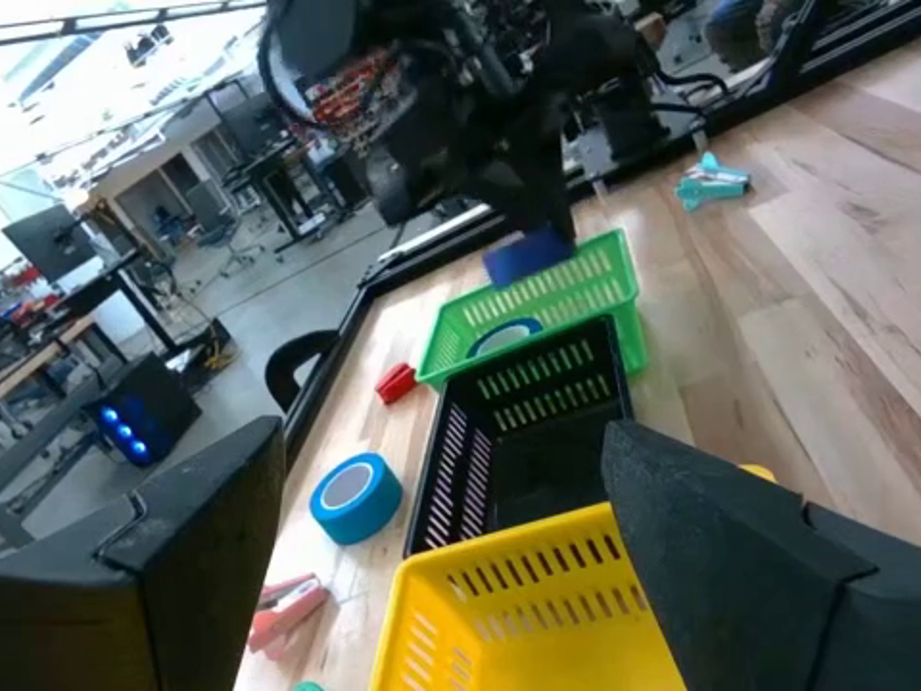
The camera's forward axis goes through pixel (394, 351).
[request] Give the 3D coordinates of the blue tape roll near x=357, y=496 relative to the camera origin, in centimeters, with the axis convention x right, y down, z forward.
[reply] [-2.4, 9.5, 40.8]
